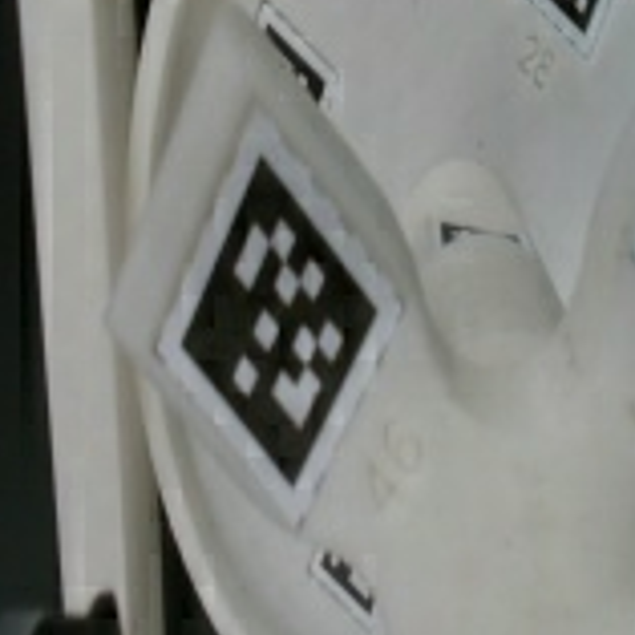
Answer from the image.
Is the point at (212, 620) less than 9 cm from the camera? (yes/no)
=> no
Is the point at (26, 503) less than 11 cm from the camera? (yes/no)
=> no
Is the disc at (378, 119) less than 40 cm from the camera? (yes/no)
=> yes
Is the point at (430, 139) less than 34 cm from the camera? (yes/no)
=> yes
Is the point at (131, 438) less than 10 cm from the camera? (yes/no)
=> no
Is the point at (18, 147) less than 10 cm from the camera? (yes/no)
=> no
